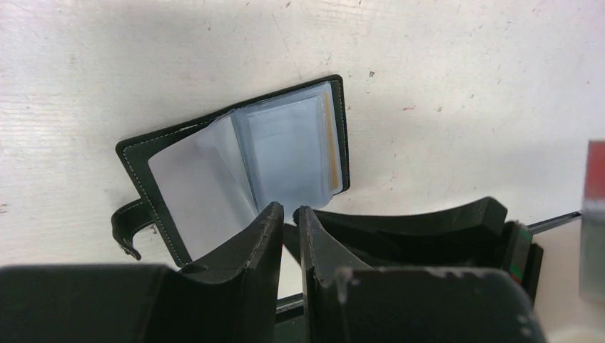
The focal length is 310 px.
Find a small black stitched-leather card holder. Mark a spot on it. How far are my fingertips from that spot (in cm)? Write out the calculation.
Where the fingertips would meet: at (290, 210), depth ≈ 14.9 cm
Small black stitched-leather card holder: at (257, 153), depth ≈ 21.7 cm
Ahead = object depth - fingertip depth = 21.7 - 14.9 = 6.8 cm
Right of the fingertips ≈ -2.5 cm
Down from the fingertips ≈ -3.2 cm
Straight-line distance = sqrt(ahead^2 + right^2 + down^2) = sqrt(6.8^2 + (-2.5)^2 + (-3.2)^2) = 7.9 cm
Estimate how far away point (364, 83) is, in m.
0.24
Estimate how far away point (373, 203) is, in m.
0.31
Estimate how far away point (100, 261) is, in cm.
21.3
